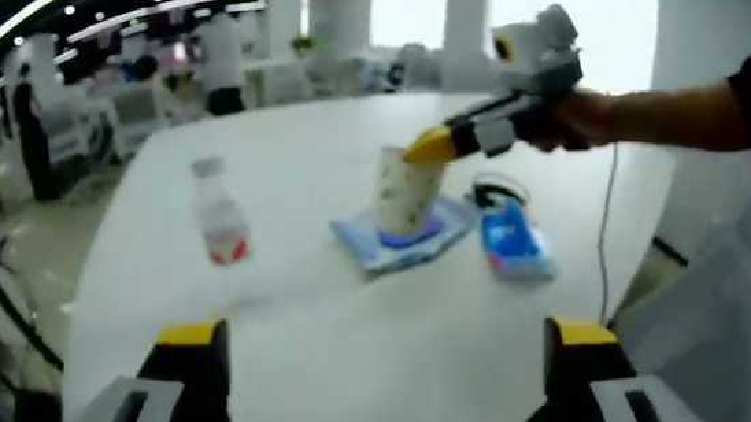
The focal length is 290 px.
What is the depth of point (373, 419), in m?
0.200
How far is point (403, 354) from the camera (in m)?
0.262
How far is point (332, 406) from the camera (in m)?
0.209
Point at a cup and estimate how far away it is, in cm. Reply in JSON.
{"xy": [409, 187], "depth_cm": 25.9}
